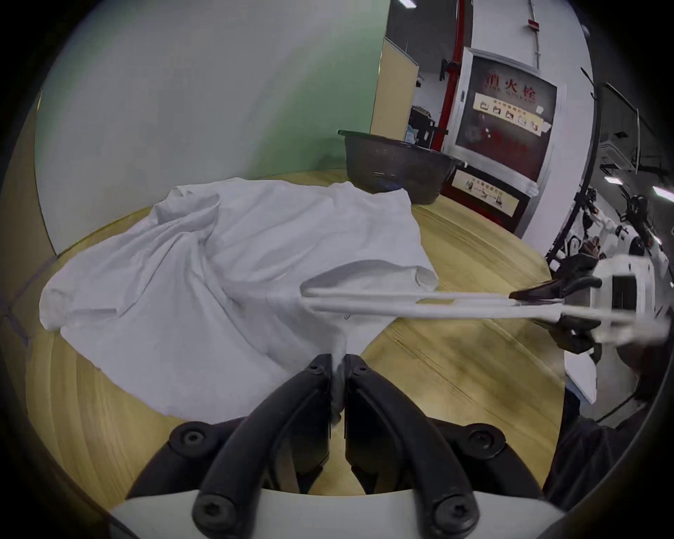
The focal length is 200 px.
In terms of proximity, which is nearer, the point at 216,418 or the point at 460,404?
the point at 216,418

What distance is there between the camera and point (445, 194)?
1166 millimetres

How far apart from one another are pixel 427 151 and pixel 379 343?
0.421m

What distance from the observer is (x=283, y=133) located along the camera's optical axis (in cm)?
49.1

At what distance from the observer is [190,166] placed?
14.44 inches

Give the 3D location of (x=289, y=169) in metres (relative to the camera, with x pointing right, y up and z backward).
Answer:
(-0.154, 0.323, -0.578)

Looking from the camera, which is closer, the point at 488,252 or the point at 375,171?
the point at 488,252

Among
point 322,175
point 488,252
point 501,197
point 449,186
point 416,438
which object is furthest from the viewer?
point 449,186

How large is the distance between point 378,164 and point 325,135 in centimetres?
28.9

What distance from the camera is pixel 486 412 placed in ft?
0.374

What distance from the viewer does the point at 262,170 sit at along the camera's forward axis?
1.703 feet

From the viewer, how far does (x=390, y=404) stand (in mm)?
62

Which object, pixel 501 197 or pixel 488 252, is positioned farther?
pixel 501 197

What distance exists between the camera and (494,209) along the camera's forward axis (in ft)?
3.178

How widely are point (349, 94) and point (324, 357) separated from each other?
2.648ft

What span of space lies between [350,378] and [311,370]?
0.063 feet

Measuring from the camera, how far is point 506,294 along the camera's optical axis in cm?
24.4

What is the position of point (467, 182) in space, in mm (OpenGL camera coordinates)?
(825, 563, -1025)

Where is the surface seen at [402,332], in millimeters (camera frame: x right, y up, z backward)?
(63, -60, -181)

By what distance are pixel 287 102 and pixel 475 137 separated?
111.5 cm

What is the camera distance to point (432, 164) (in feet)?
1.316

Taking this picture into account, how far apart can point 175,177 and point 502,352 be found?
2.276ft

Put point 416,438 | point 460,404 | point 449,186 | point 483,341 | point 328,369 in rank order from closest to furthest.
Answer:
point 416,438
point 328,369
point 460,404
point 483,341
point 449,186
